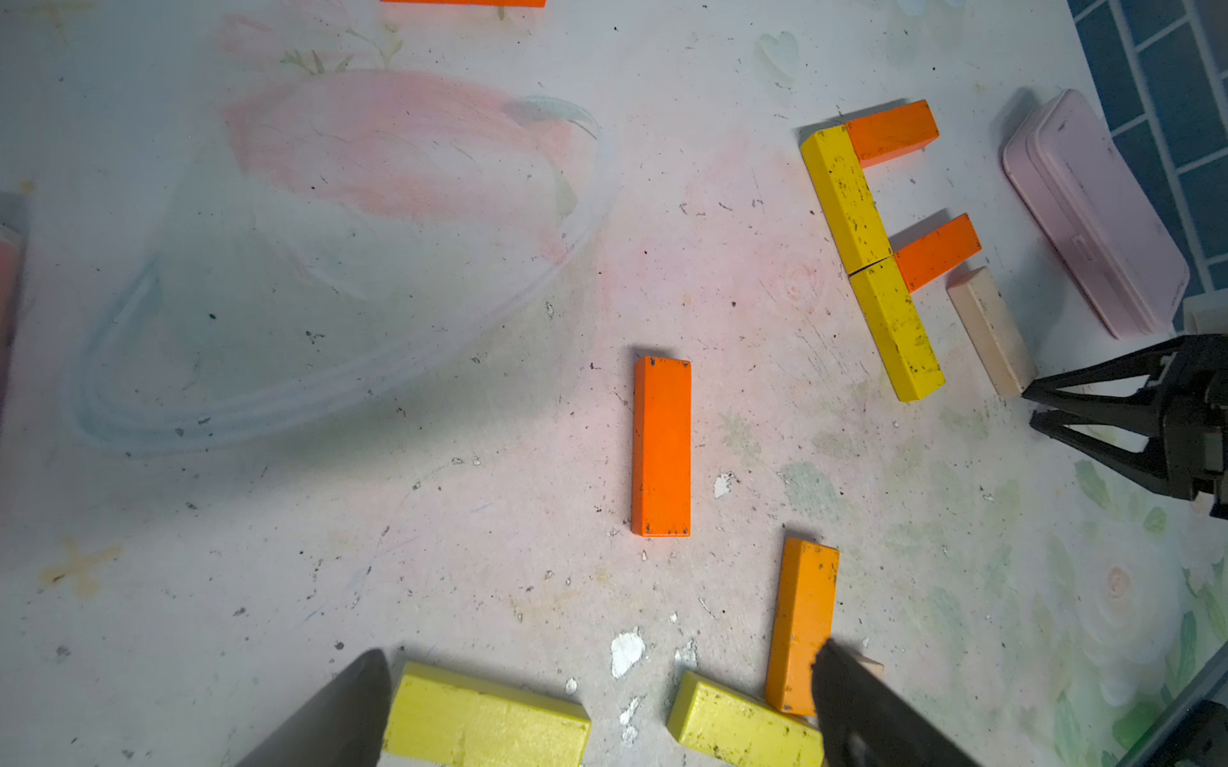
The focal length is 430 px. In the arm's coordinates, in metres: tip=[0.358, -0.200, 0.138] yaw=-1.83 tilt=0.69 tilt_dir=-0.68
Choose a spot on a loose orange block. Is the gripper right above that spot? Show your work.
Loose orange block: pixel (660, 447)
Going straight down, the gripper lands at: (521, 553)
Offset right in the picture ≈ 0.069 m
Offset up in the picture ≈ 0.048 m
Picture right, in the arm's axes = (cos(yaw), sin(yaw)) = (cos(-1.83), sin(-1.83)) = (-0.256, -0.967)
Picture up, in the arm's axes = (-sin(yaw), cos(yaw)) = (0.967, -0.256)
Move = offset right × picture right + offset up × picture up = 0.069 × (-0.256, -0.967) + 0.048 × (0.967, -0.256) = (0.029, -0.079) m
New position = tip + move = (0.358, -0.200) + (0.029, -0.079) = (0.387, -0.279) m
Distance to move = √(0.029² + (-0.079)²) = 0.084 m
Lined up (within 0.02 m)? 0.084 ≥ 0.02, so no
